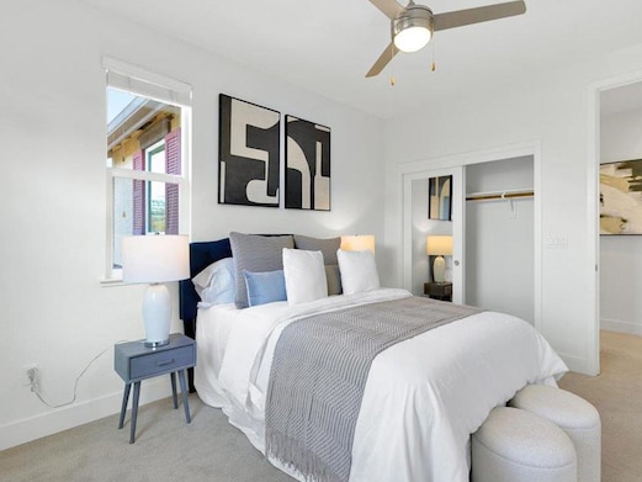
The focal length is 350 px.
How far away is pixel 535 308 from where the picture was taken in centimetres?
347

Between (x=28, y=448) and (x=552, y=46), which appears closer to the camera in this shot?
(x=28, y=448)

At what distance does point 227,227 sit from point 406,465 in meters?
2.42

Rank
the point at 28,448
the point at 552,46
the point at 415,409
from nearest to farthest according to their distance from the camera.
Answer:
the point at 415,409
the point at 28,448
the point at 552,46

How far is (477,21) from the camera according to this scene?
76.8 inches

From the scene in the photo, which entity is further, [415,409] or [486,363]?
[486,363]

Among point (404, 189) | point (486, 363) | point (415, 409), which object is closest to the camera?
point (415, 409)

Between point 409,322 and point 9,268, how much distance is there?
241 cm

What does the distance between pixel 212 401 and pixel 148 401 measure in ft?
1.71

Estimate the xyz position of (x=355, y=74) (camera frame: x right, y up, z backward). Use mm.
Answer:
(344, 1650, -3470)

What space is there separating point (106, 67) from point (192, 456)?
2.60 metres

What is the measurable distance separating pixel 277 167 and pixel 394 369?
2.56 metres

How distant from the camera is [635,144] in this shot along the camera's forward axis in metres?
4.20

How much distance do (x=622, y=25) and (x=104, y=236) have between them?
13.5ft

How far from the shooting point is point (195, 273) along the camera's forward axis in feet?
9.25

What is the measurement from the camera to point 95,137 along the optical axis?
96.8 inches

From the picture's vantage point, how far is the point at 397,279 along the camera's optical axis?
15.4 feet

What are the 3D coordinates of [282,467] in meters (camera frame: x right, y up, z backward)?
(-0.20, -1.17, -1.83)

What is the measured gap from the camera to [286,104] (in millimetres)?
3653

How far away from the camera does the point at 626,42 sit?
2865 millimetres

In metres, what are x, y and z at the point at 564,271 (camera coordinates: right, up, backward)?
(2.29, -0.29, -3.28)

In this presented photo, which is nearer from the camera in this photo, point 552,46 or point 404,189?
point 552,46

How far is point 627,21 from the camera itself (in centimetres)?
257
